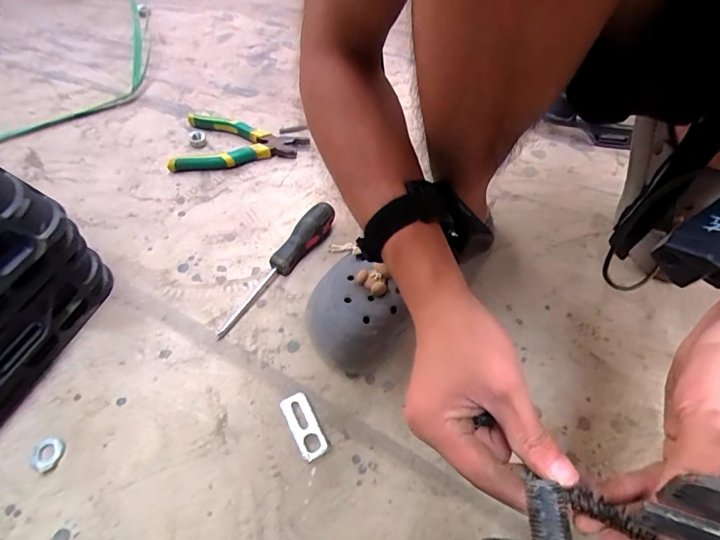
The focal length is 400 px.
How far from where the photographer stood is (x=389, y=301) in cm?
38.2

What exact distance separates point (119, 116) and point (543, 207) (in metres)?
0.634

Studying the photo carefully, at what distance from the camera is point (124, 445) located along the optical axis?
34.5 cm

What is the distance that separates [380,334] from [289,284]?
0.134 meters

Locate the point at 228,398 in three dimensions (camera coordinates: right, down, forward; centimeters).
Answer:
(-12.2, 12.0, 37.3)

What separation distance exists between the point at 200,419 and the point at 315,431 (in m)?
0.105

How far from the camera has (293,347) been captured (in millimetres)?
406

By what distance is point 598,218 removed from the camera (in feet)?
1.752

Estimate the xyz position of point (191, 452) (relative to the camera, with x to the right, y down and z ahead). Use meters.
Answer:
(-0.145, 0.158, 0.346)

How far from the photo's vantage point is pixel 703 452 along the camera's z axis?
0.589ft

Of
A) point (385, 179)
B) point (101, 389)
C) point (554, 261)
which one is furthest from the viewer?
point (554, 261)

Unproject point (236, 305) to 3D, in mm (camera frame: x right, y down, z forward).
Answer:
(-133, 38, 431)

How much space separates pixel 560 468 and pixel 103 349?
1.310 feet

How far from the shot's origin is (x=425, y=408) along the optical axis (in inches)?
8.80

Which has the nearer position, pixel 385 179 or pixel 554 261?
pixel 385 179

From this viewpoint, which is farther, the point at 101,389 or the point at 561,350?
the point at 561,350

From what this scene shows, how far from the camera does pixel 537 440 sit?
0.709 feet

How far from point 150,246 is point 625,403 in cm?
53.5

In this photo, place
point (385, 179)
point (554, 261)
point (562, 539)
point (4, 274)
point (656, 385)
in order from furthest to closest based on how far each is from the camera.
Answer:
1. point (554, 261)
2. point (656, 385)
3. point (4, 274)
4. point (385, 179)
5. point (562, 539)

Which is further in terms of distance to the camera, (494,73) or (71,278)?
(71,278)

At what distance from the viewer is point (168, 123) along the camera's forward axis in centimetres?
60.9

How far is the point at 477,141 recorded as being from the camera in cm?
27.7

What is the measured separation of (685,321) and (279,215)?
48.7cm
